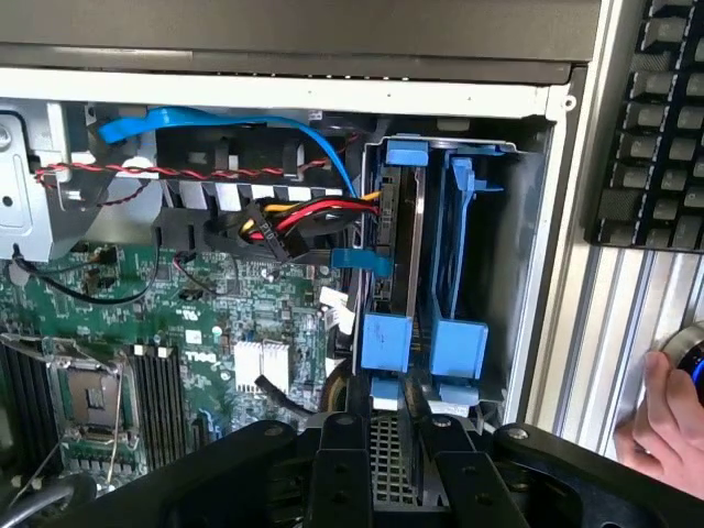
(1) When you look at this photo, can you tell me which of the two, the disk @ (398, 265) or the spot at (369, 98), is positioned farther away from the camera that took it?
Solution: I'd go with the disk @ (398, 265).
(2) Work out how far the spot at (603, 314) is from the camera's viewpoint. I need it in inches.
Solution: About 13.6 inches.
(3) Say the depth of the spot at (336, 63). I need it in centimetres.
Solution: 15.2 centimetres from the camera.
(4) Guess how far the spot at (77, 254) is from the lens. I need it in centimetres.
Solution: About 35.1 centimetres from the camera.
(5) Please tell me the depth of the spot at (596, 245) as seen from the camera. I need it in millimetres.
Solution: I'd estimate 311 millimetres.
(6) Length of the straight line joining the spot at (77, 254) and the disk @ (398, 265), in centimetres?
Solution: About 29.3 centimetres.
